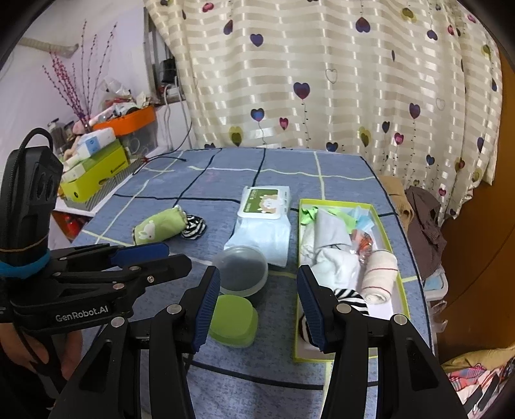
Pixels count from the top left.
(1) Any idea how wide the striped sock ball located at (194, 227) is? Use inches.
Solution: That'd be about 1.4 inches.
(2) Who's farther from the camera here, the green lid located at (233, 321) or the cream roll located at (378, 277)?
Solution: The cream roll, it's more distant.
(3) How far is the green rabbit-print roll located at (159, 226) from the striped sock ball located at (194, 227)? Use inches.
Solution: approx 2.7 inches
